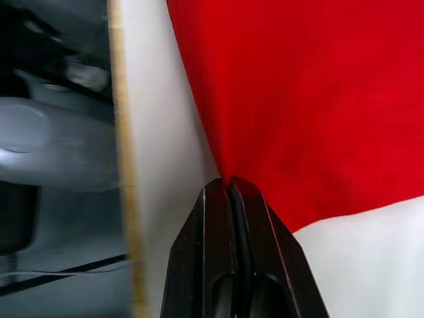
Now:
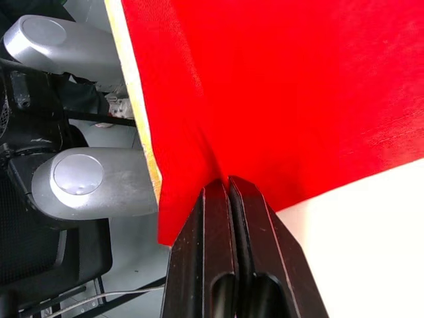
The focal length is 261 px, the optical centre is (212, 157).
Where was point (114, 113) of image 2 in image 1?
[73, 78]
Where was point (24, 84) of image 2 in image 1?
out of view
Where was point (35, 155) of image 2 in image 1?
out of view
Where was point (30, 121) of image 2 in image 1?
out of view
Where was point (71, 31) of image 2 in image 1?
out of view
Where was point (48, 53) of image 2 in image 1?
out of view
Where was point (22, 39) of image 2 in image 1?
out of view
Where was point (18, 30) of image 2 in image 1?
out of view
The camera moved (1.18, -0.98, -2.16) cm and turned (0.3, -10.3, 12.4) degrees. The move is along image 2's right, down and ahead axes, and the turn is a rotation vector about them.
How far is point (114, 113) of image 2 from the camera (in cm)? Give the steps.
Same point in image 1: (73, 78)
Lens distortion: small
Corrected for the turn = (73, 78) rotated by (-0.3, 10.3, -12.4) degrees = (116, 110)
Parallax in y = 110 - 113 = -3 px, too small to triangulate
Estimated depth ~ 97.9 cm
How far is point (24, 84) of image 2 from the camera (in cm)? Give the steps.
Same point in image 1: out of view, so can't triangulate
Estimated depth ~ 30.1 cm
